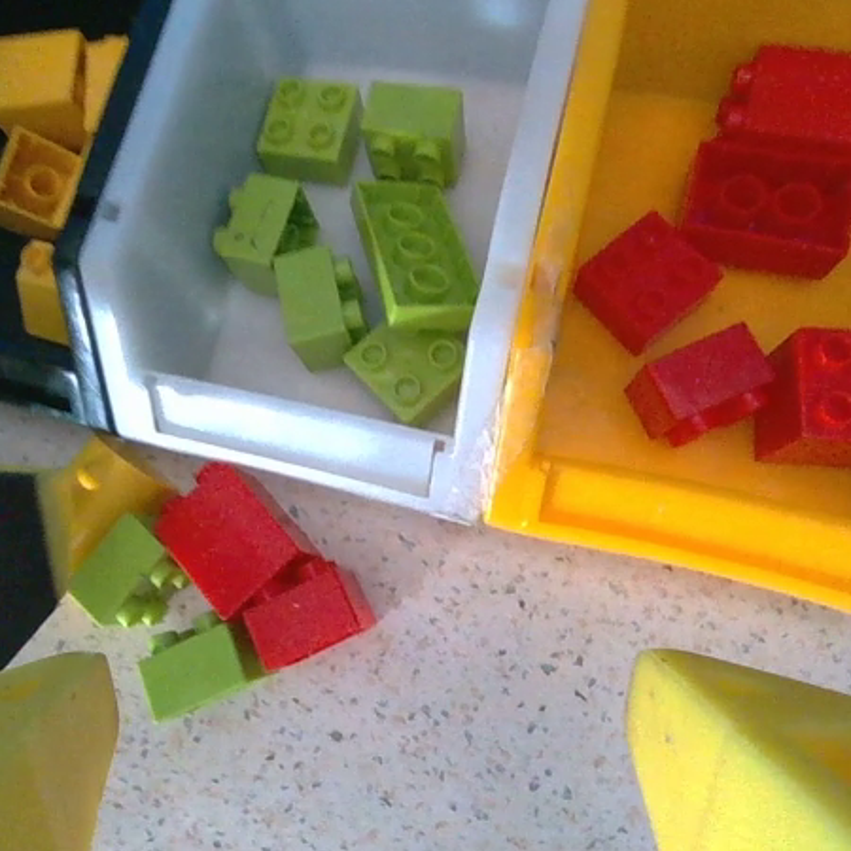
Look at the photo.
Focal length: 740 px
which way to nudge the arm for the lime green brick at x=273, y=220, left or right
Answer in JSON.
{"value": "left"}

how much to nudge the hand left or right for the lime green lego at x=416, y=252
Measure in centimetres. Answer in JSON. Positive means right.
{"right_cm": 1.7}

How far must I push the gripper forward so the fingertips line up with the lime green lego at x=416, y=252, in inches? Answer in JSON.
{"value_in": 7.1}

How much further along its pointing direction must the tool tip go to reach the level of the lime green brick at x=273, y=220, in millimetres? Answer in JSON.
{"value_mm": 184}

